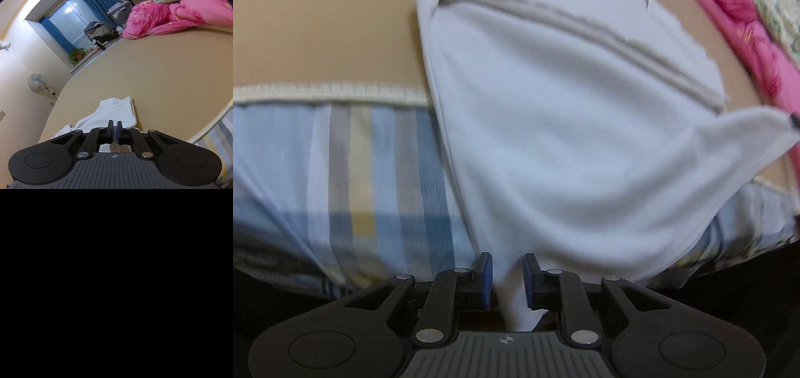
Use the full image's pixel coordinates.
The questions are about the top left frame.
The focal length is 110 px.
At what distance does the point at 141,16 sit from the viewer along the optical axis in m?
0.801

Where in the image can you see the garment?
(116,114)

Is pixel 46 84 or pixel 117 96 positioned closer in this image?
pixel 117 96

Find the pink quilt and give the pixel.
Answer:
[174,19]

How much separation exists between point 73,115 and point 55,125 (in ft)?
0.752

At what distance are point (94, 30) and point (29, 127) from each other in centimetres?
218.1

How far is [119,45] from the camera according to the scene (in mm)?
1165

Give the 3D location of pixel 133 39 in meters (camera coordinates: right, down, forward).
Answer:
(0.174, -0.600, 1.016)

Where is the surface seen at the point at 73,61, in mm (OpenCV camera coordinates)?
(-966, -811, 2219)

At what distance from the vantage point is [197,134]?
0.180 metres

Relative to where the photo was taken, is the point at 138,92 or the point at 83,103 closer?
the point at 138,92

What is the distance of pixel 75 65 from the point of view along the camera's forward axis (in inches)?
84.11

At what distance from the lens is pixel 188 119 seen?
0.220 metres

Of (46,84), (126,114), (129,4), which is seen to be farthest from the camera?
(46,84)

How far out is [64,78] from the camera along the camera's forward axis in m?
2.112

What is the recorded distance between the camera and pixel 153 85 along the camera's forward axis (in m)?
0.381

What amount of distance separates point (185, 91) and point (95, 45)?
78.13 inches

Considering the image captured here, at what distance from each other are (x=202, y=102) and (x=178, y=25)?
591 millimetres

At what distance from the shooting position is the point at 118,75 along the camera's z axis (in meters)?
0.617
